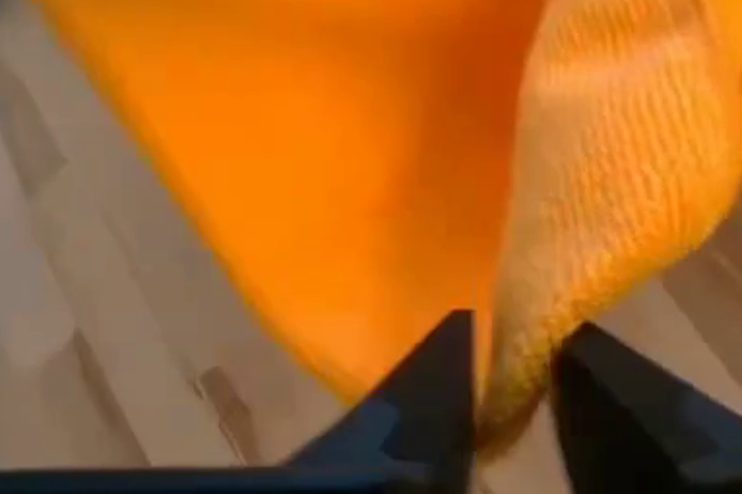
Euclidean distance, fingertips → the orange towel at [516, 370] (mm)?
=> 20 mm
